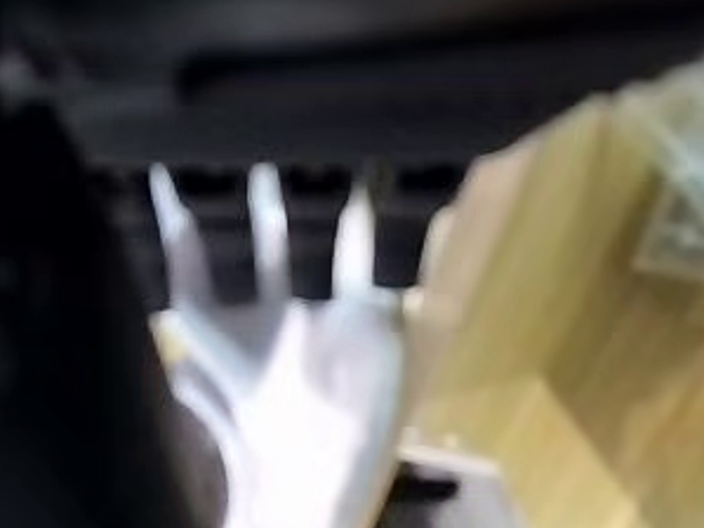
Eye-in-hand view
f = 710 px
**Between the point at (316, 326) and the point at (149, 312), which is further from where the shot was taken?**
The point at (316, 326) is deeper.

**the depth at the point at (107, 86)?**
Roughly 2.5 inches from the viewpoint.

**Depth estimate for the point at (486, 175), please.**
7.9 inches from the camera.

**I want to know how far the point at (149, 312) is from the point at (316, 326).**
About 4.5 inches, straight-line.

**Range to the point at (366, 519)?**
8.2 inches from the camera.

